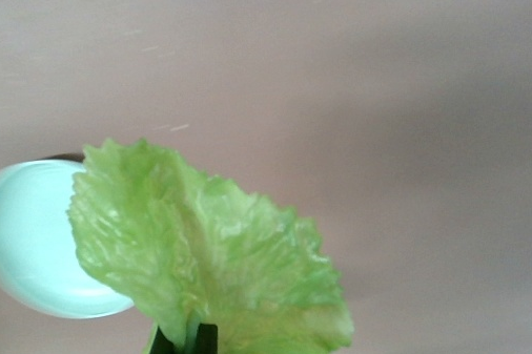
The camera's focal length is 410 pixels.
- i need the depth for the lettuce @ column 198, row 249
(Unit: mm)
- ~157mm
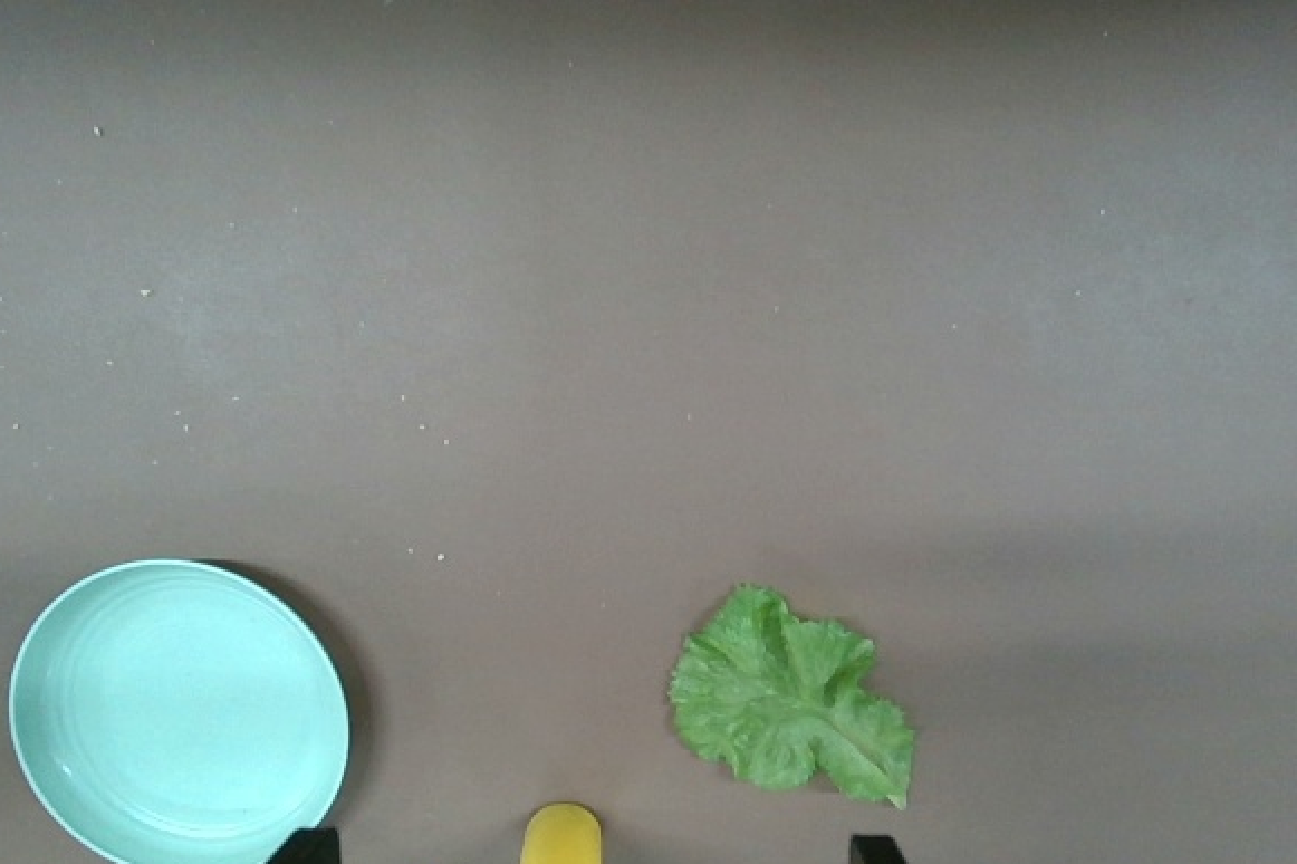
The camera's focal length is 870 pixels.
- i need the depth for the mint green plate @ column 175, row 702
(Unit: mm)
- ~525mm
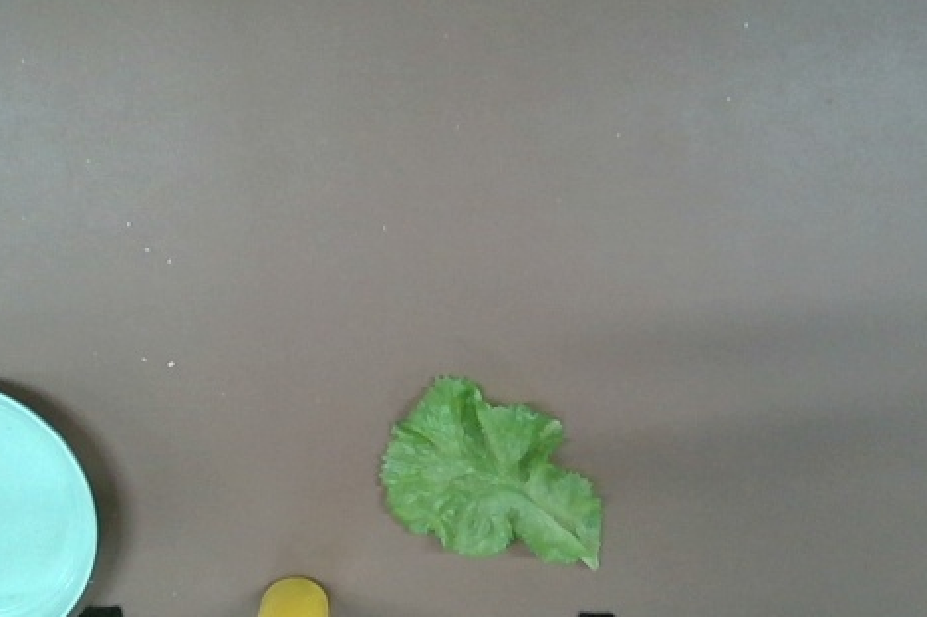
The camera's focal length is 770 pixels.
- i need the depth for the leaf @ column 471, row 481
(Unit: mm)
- ~521mm
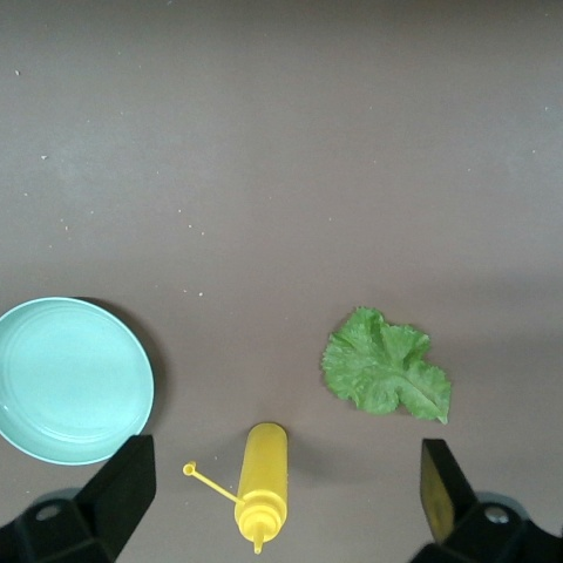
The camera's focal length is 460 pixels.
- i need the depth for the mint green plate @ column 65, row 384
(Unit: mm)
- ~528mm
